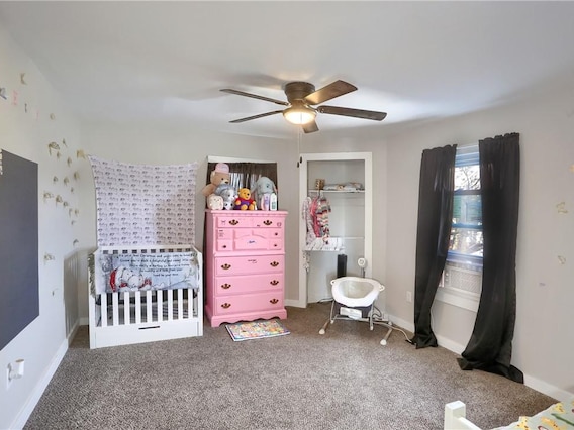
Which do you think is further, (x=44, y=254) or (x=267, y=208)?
(x=267, y=208)

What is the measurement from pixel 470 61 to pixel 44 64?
8.54ft

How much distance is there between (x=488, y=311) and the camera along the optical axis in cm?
270

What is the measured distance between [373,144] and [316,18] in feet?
8.52

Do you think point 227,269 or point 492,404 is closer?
point 492,404

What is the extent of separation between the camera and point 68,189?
299 centimetres

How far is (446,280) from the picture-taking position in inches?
125

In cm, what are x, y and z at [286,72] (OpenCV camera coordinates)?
(0, -91, 208)

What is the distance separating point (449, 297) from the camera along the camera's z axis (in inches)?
123

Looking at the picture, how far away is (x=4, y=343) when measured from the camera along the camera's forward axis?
65.4 inches

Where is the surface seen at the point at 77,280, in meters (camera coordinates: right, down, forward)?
(-2.20, 0.68, 3.40)

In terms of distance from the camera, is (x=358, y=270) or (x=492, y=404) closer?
(x=492, y=404)

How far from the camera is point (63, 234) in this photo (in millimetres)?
2805

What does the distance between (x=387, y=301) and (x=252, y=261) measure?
1.68m

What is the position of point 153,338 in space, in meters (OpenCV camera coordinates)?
(-1.29, 1.19, 3.12)

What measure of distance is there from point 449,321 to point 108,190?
373 centimetres

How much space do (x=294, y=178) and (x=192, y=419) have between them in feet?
9.67

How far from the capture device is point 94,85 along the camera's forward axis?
93.7 inches

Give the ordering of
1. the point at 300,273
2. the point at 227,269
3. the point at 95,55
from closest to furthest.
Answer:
1. the point at 95,55
2. the point at 227,269
3. the point at 300,273

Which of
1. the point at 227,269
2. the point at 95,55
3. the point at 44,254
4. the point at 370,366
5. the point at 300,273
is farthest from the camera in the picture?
the point at 300,273

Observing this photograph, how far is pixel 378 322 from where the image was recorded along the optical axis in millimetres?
3703

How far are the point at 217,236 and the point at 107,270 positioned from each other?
3.56 ft

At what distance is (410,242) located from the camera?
3.55m
